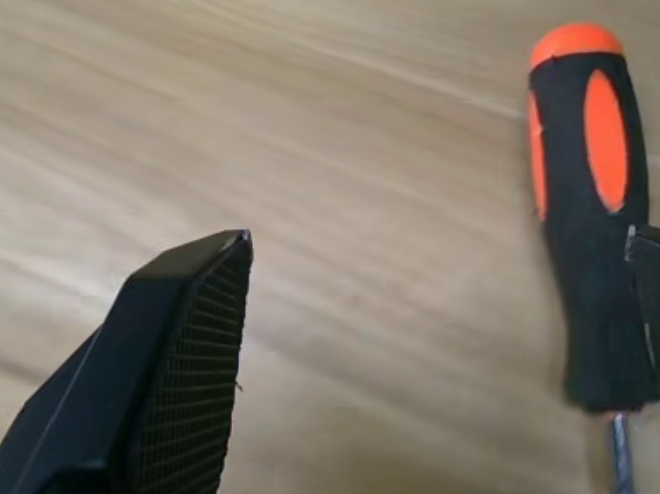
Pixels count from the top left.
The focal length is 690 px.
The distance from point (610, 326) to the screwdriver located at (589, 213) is 2.5 cm.
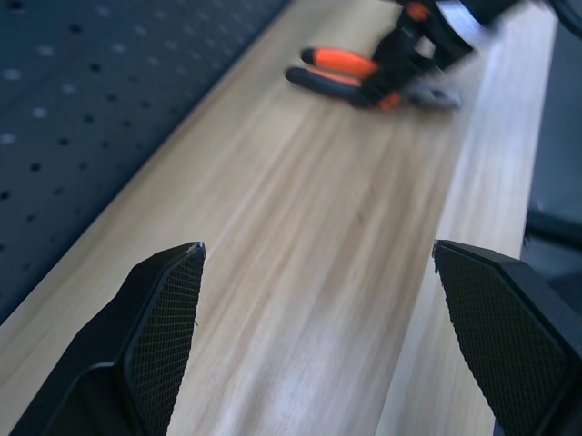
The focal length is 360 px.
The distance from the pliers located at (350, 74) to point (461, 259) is 26.9 cm.
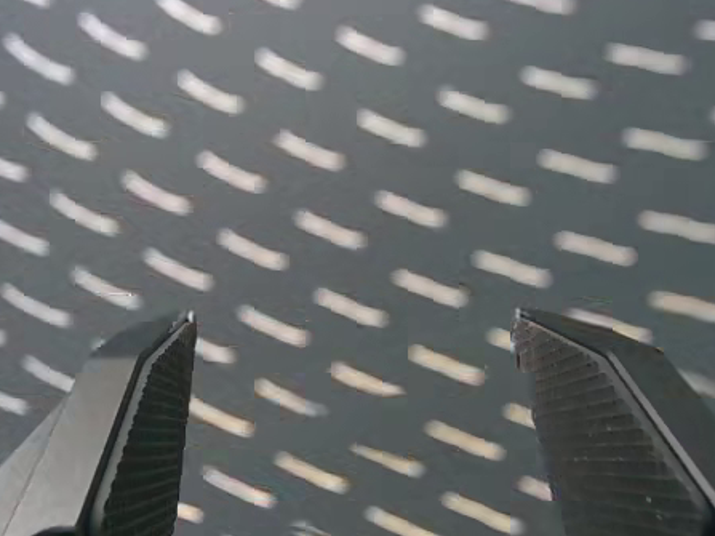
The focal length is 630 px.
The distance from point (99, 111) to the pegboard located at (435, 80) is 9.1 cm.
